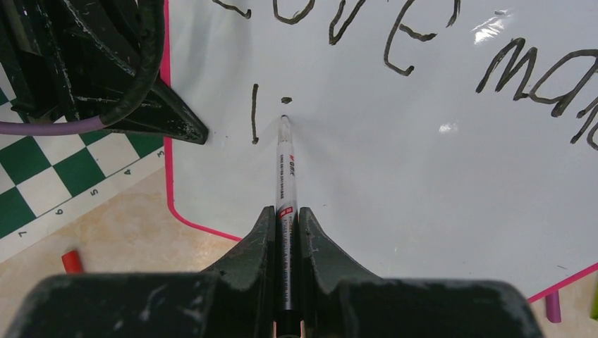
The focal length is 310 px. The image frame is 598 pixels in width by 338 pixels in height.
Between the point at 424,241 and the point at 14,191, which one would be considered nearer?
the point at 424,241

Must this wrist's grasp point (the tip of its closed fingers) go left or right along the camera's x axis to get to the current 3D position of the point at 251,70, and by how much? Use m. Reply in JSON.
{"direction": "left", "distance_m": 0.024}

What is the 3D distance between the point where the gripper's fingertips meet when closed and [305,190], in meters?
0.085

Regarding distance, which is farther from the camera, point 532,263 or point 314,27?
point 532,263

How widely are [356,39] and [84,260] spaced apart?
0.317 metres

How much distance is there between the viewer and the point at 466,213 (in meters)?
0.224

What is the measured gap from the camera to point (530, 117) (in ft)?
0.554

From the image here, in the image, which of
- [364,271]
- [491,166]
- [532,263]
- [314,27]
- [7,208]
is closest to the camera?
[364,271]

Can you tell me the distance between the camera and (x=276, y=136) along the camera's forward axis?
0.205m

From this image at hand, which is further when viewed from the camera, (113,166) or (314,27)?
(113,166)

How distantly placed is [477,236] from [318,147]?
5.80 inches

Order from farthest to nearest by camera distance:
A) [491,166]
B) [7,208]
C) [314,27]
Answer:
[7,208] > [491,166] > [314,27]

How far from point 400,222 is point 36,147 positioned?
13.58 inches

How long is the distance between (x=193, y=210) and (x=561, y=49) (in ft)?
0.889

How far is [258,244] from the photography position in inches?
3.68

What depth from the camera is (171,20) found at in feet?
0.531

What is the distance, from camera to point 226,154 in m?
0.222

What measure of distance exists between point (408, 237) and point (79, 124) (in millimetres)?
240

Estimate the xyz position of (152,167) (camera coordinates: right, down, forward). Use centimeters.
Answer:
(-14.8, -0.4, 30.5)

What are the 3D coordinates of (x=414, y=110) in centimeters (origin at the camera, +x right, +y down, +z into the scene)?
(6.7, -3.5, 17.7)

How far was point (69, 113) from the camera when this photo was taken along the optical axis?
18.4 cm

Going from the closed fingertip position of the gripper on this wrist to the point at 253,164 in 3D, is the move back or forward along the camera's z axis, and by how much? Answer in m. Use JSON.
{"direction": "forward", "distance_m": 0.075}

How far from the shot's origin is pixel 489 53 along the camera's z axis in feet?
0.494

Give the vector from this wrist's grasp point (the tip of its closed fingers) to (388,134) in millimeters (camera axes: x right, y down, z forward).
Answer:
(60, -44, 41)

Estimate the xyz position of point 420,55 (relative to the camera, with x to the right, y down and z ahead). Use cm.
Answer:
(6.3, -5.9, 15.6)

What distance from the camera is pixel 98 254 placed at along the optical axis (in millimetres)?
296

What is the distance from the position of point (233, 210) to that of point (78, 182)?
0.164 meters
